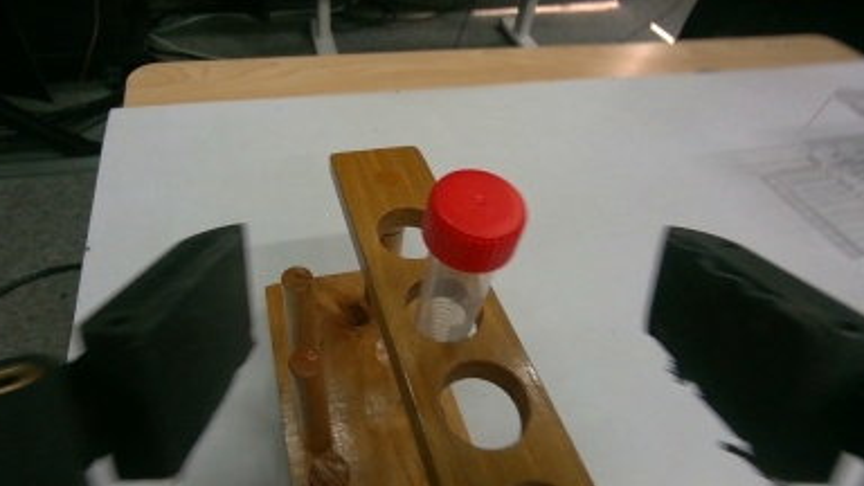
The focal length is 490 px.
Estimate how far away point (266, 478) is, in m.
0.183
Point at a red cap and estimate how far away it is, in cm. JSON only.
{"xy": [475, 214], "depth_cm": 9.7}
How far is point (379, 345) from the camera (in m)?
0.209
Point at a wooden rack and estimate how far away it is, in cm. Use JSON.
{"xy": [379, 446], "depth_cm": 17.9}
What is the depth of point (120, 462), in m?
0.065
